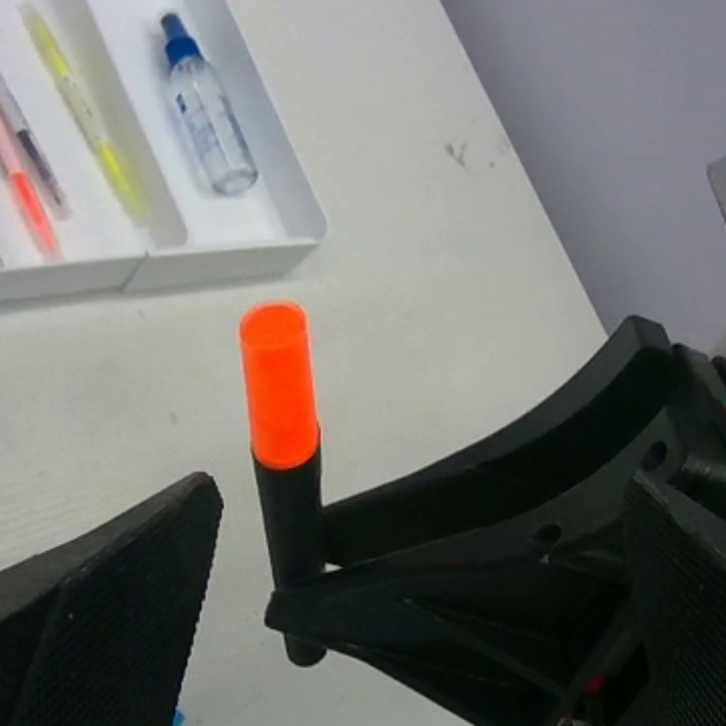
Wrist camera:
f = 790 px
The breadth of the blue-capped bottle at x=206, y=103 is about 3 cm.
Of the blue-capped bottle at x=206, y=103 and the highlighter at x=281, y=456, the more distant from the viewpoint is the blue-capped bottle.
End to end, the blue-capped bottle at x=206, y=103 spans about 13 cm.
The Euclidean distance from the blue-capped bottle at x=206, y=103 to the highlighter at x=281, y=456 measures 40 cm.
